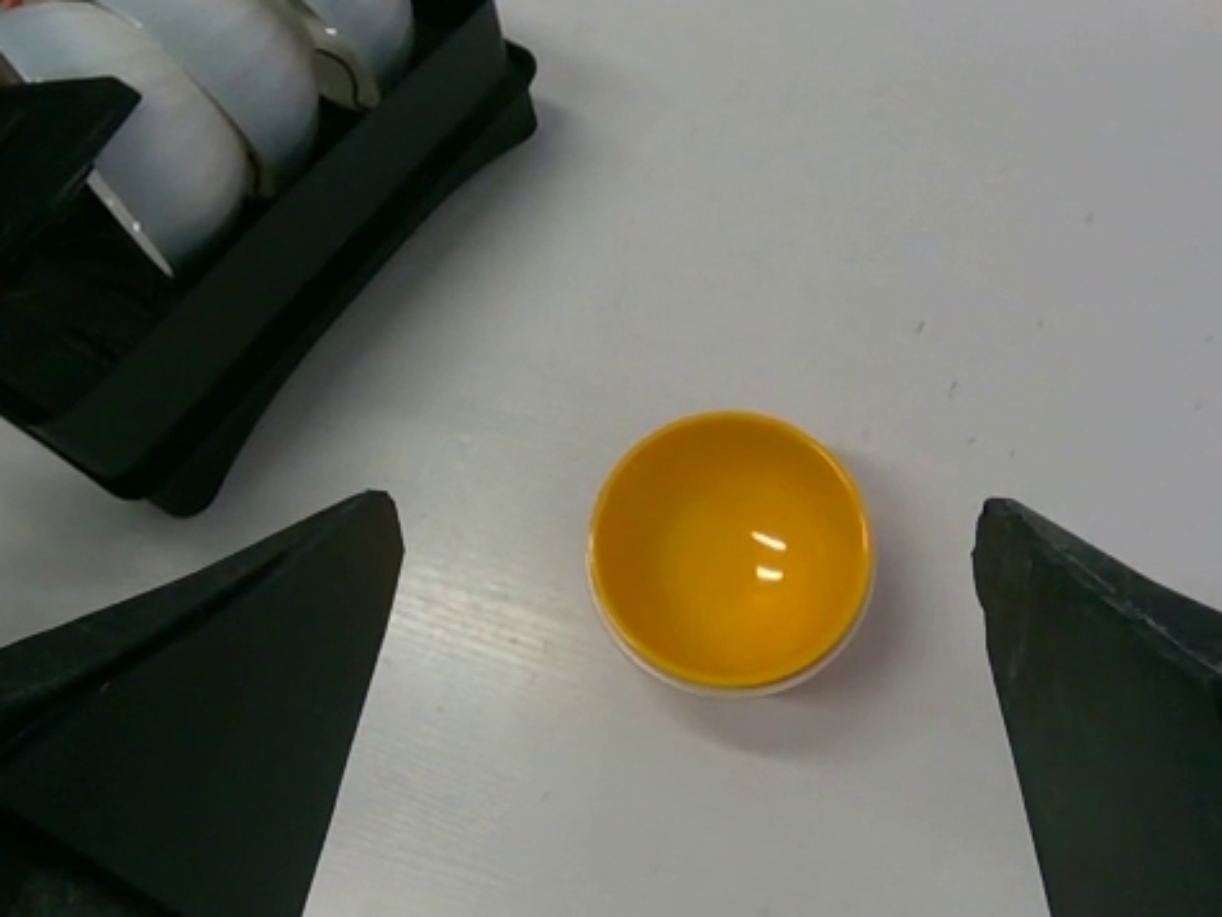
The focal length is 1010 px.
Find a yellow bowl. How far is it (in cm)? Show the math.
Pixel: (727, 540)
Edge pixels: (589, 553), (871, 553)
Span in the image = 871 - 589 = 282 px
Physical span: about 11.2 cm
Depth = focal length * physical span / span in the image = 1010 * 11.2 / 282 = 40.1 cm
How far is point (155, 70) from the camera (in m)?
0.396
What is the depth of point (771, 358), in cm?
51.2
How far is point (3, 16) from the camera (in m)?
0.382
